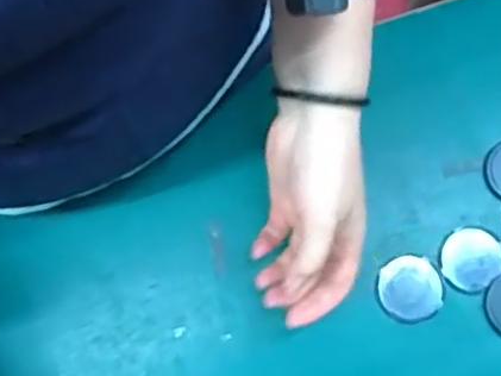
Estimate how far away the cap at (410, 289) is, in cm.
50.7
